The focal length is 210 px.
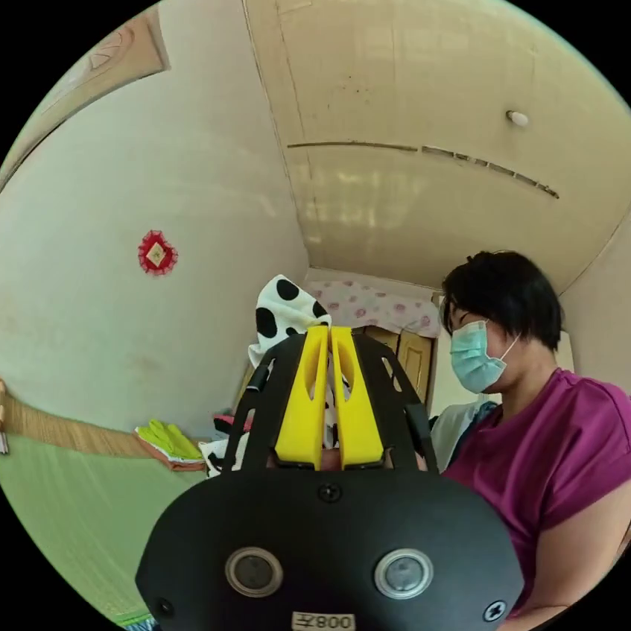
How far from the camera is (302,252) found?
262.5 cm

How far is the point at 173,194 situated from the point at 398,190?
68.32 inches

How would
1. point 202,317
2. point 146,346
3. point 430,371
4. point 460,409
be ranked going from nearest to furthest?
point 460,409 < point 146,346 < point 202,317 < point 430,371

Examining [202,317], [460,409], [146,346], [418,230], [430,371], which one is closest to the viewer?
[460,409]

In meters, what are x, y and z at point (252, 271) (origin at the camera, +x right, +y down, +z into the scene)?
(-0.547, -0.384, 1.760)

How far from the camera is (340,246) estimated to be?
249.1cm

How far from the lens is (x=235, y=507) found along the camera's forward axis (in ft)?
0.126

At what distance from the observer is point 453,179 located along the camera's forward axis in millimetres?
1312

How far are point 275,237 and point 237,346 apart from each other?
1086 millimetres

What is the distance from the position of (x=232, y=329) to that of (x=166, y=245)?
863 mm

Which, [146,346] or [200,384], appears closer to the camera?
[146,346]

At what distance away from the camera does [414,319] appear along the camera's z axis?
1712 millimetres

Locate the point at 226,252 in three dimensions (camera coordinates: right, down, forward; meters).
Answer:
(-0.646, -0.462, 1.430)

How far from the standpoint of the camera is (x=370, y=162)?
1.509 m

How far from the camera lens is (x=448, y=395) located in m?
1.388

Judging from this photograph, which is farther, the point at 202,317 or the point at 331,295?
the point at 331,295

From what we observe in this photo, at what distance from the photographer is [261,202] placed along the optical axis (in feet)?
5.399

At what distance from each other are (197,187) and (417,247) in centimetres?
209.7

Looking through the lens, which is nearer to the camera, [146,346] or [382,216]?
[146,346]

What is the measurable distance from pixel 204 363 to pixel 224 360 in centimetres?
22.5

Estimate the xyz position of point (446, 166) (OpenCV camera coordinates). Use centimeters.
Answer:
(102.2, -124.2, 125.0)

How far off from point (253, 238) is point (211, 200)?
54.5 cm

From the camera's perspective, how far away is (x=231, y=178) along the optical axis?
1.266 metres
